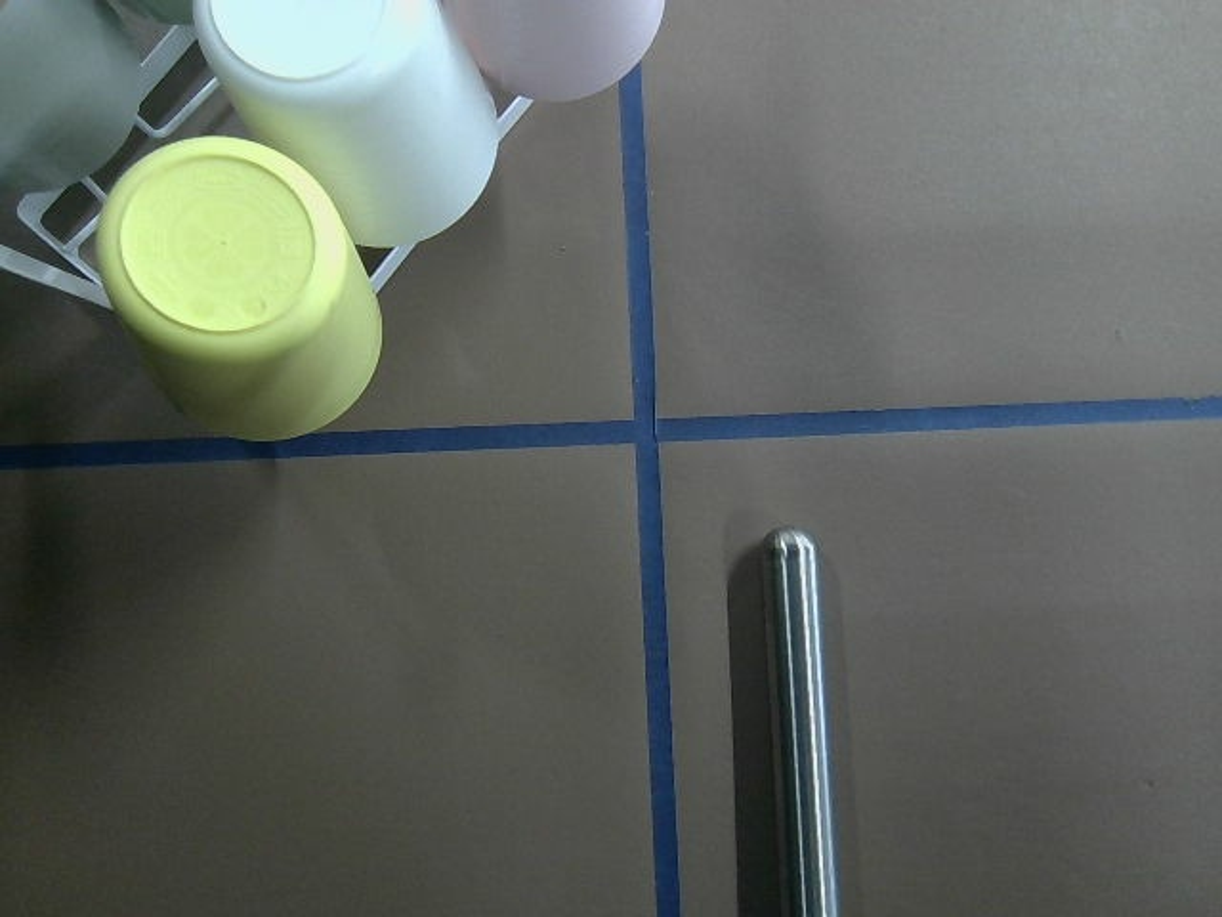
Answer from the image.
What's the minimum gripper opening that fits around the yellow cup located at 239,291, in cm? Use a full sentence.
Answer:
The yellow cup located at 239,291 is approximately 5.6 cm in width.
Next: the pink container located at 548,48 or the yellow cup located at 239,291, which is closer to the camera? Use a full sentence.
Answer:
Weighing the pink container located at 548,48 against the yellow cup located at 239,291 for camera distance, the nearer is the yellow cup.
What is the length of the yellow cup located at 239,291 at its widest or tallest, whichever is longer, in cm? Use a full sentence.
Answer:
A ruler laid along the yellow cup located at 239,291 would read about 9.3 cm.
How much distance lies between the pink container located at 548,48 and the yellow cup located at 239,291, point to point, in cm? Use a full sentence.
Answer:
In the real scene, the pink container located at 548,48 and the yellow cup located at 239,291 are separated by 12.5 cm, point to point.
